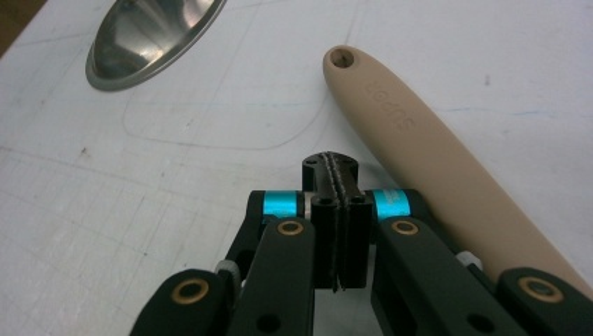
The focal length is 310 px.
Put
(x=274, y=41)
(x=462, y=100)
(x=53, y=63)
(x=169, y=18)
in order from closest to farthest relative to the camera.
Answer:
1. (x=462, y=100)
2. (x=274, y=41)
3. (x=169, y=18)
4. (x=53, y=63)

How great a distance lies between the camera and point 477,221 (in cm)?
7.0

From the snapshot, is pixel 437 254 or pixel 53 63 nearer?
pixel 437 254

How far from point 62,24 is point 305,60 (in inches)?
13.54

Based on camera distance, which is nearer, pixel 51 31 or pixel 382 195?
pixel 382 195

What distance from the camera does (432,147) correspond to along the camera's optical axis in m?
0.077

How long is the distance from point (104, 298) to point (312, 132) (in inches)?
4.70

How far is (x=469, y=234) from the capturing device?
0.231 feet

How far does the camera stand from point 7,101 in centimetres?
30.1

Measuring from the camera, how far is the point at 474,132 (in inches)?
3.93

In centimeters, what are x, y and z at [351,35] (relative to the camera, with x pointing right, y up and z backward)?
(2.6, 6.2, -14.3)

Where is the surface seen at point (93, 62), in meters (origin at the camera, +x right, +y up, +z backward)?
(-0.167, 0.086, -0.248)

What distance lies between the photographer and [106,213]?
0.530 feet

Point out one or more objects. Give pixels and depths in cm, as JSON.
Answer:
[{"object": "handle", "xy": [420, 140], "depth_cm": 7.8}]

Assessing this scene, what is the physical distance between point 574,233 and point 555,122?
34 millimetres

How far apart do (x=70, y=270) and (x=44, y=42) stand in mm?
312

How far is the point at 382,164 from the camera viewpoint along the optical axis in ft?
0.288

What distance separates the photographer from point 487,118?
0.329 ft
